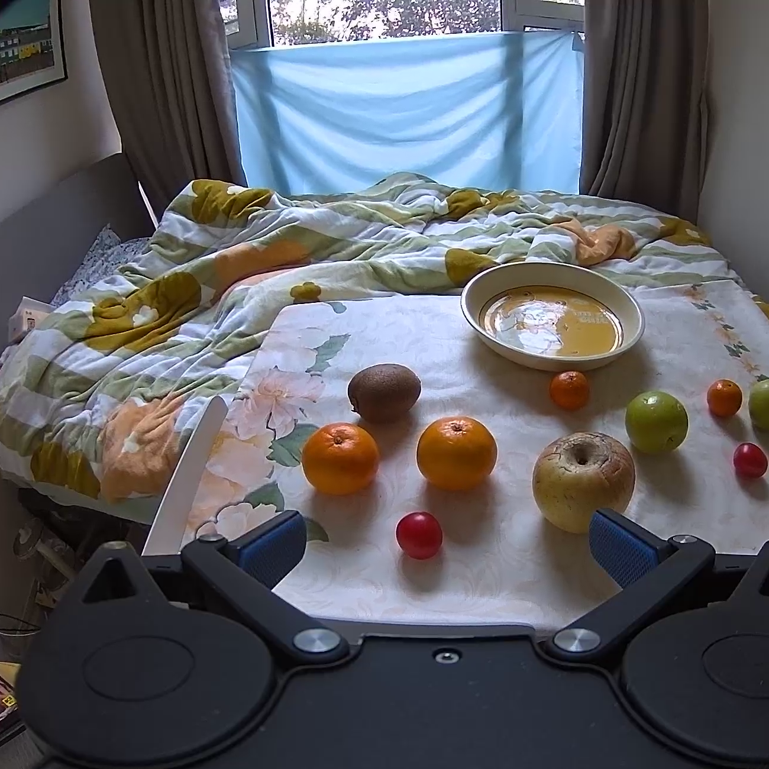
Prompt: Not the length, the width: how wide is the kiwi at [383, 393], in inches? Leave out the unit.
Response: 2.4

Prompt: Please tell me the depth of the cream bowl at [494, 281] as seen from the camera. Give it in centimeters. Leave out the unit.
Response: 50.5

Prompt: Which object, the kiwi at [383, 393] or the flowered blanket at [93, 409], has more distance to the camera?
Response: flowered blanket

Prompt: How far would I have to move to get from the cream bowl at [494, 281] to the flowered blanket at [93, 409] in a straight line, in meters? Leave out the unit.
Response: 0.796

